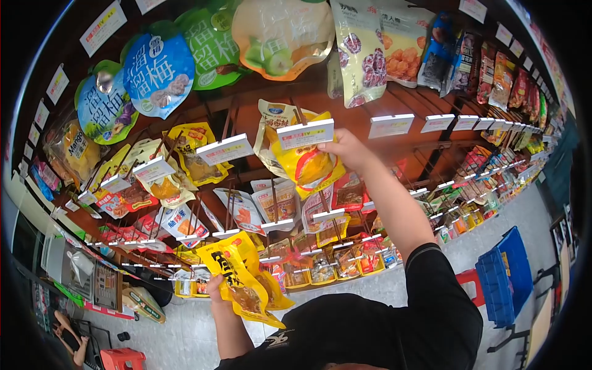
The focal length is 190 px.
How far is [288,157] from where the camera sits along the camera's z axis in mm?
368

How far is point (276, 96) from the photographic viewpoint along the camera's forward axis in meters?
0.419

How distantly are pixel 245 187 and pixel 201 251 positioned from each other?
29.7 cm

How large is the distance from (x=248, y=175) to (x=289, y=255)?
496 millimetres

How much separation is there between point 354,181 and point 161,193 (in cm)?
62.4

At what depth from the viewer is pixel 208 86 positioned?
270 millimetres

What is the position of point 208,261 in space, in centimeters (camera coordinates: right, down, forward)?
(-20.0, 16.8, 38.8)

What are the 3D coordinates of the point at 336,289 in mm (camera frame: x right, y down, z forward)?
(337, 790, 1341)

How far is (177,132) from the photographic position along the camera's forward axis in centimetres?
39.1

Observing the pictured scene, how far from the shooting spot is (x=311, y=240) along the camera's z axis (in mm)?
928

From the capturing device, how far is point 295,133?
0.865 feet

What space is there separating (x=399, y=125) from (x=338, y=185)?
0.388 m

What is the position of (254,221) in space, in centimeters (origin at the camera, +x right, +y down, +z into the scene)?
(-15.2, 12.0, 70.7)

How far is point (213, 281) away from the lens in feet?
1.213

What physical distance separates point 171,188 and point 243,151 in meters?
0.307

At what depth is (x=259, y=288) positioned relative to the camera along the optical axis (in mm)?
315

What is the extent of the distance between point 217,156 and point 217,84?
128 millimetres

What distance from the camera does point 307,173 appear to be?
1.358ft
